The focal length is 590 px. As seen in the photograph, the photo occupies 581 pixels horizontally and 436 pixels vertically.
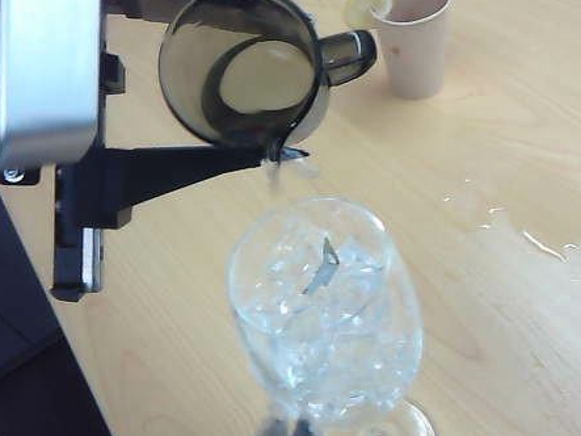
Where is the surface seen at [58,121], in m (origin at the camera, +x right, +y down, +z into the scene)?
(-0.056, -0.023, 0.150)

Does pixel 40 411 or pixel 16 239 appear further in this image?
pixel 40 411

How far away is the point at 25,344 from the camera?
1383 millimetres

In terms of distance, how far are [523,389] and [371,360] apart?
17.2 cm

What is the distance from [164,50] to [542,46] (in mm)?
481

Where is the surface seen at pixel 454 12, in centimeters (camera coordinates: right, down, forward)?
(18.5, -23.2, 65.6)

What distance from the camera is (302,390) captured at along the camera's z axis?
0.793ft

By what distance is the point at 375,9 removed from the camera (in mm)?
526

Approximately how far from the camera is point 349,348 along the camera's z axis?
246 mm

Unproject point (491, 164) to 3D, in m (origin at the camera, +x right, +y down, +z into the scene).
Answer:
(0.171, -0.045, 0.496)

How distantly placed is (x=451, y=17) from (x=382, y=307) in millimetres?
498

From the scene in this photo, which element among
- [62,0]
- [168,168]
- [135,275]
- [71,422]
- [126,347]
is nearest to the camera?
[62,0]

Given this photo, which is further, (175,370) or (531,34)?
(531,34)

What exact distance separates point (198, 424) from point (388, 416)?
0.13 meters

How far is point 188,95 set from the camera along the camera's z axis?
0.759ft

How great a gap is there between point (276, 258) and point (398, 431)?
18.6 centimetres

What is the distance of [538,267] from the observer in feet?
1.38

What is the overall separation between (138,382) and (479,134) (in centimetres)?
34.7

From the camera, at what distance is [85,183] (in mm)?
221

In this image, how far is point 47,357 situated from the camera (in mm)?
1447

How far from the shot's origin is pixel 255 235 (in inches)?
9.59

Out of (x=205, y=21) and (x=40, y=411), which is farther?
(x=40, y=411)

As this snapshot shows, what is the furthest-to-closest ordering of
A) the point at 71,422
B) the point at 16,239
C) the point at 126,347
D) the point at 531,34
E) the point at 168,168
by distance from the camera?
1. the point at 71,422
2. the point at 16,239
3. the point at 531,34
4. the point at 126,347
5. the point at 168,168
